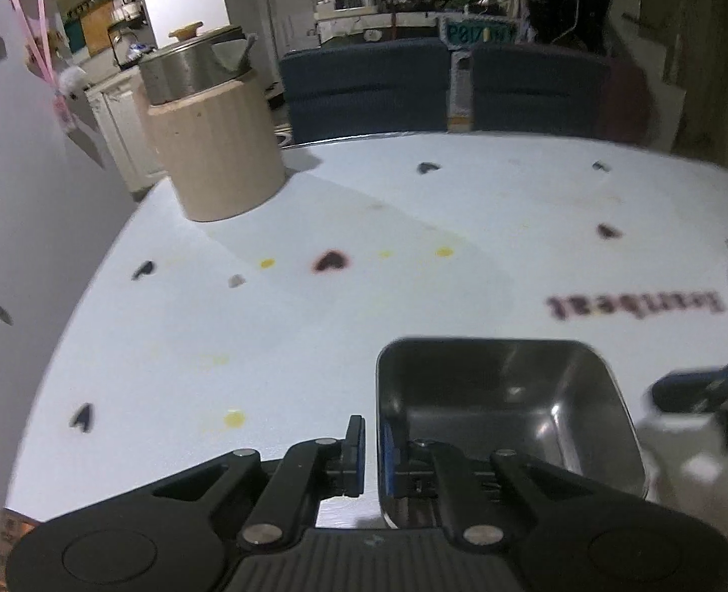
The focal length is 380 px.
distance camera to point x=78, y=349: 30 centimeters.
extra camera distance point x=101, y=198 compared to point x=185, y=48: 56 centimeters.
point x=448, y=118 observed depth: 80 centimeters.
